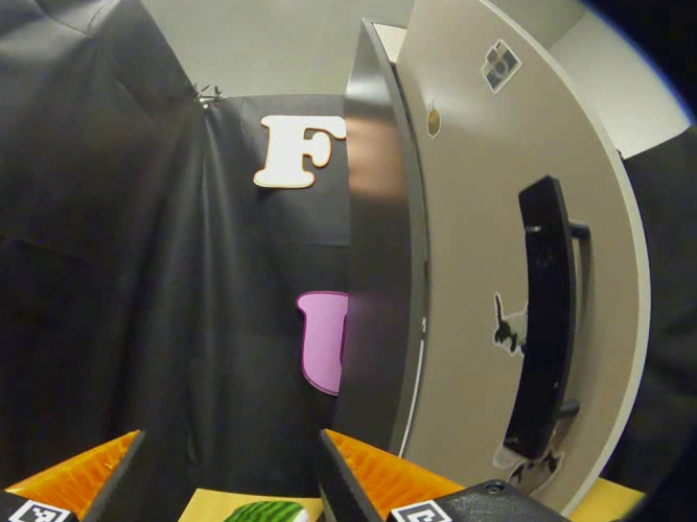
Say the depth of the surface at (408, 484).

I'd estimate 9 cm.

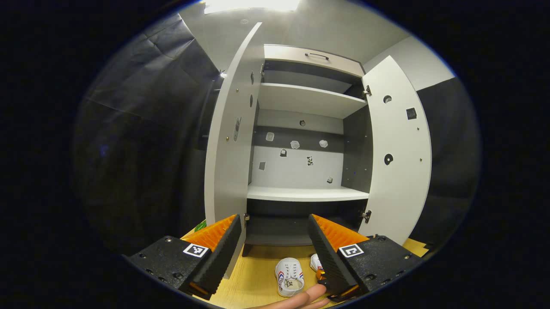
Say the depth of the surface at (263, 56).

I'd estimate 38 cm.

